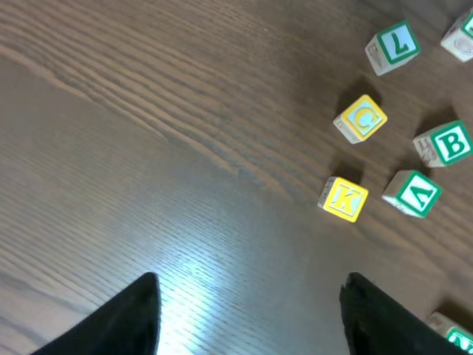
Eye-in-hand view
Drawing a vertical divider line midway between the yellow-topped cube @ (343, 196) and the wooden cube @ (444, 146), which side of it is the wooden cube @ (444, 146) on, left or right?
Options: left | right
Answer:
right
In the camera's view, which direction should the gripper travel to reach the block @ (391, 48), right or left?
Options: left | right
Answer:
right
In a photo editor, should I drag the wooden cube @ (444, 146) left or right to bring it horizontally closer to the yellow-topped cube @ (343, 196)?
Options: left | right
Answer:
left
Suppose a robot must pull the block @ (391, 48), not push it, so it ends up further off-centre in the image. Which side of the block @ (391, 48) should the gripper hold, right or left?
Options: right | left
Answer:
right
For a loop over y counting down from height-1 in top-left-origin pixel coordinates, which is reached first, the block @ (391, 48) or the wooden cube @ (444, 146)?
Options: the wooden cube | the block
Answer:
the wooden cube
